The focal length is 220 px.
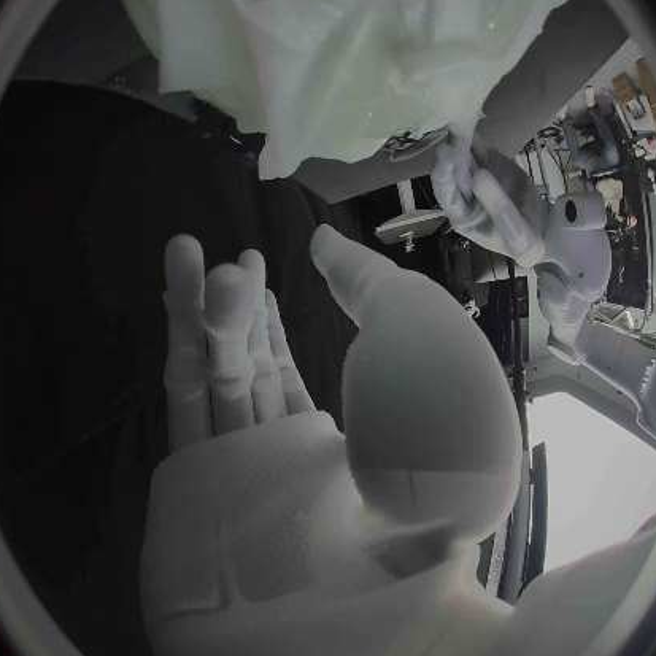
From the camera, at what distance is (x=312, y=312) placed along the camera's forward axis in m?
1.097

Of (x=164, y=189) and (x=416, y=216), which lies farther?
(x=416, y=216)

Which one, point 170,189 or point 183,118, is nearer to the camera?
point 183,118

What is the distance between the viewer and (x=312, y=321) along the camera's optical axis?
1.091 metres

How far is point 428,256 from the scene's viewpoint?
2170 mm

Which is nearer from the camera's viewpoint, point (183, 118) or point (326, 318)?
point (183, 118)

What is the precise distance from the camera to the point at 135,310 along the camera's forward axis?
33.4 cm

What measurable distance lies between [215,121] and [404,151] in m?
0.312

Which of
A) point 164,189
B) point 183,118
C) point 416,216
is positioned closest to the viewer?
point 183,118

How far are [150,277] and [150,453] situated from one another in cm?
29.9

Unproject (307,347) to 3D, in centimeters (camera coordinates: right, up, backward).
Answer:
(-9.9, -7.4, -102.7)

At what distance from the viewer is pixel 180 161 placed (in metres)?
0.408

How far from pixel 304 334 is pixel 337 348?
0.417 m

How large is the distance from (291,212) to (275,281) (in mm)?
325

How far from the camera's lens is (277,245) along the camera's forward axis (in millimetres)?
836

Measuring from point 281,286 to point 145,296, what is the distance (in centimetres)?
55.1

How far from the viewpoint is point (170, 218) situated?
15.84 inches

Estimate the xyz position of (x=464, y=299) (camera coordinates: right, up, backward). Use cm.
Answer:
(140.3, 22.3, -193.4)

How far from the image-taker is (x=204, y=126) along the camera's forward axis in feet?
0.628

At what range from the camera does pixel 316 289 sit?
1.156 m

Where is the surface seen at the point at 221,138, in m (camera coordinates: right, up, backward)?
(-0.141, 0.199, -0.219)

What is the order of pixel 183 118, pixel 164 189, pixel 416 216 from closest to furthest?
pixel 183 118
pixel 164 189
pixel 416 216

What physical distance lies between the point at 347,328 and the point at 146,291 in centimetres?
131.9
